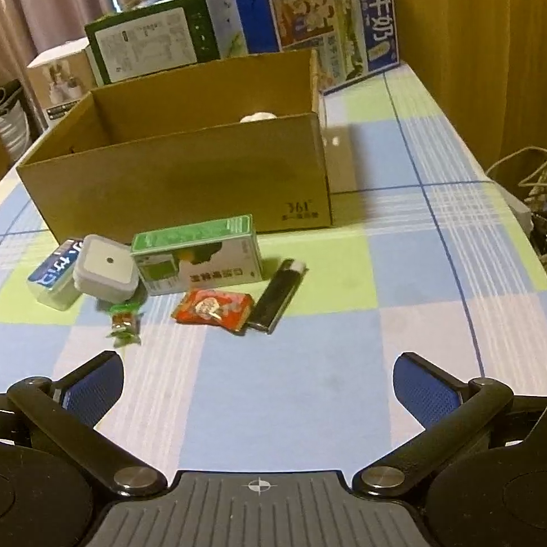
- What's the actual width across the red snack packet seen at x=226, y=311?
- approx. 3.1 cm
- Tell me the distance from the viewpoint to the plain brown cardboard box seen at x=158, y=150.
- approx. 38.5 cm
